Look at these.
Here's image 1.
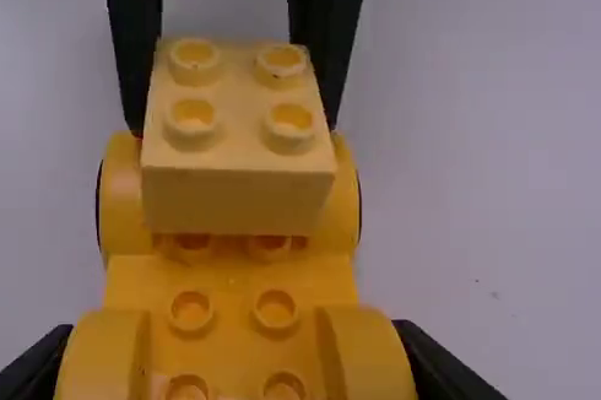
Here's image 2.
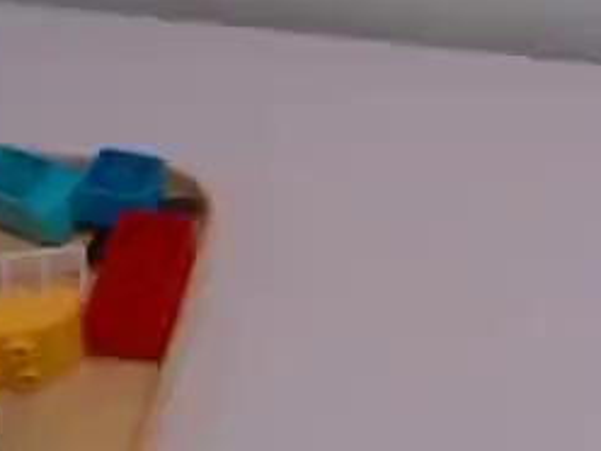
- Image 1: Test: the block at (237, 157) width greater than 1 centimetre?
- Yes.
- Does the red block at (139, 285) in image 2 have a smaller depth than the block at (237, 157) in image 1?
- No.
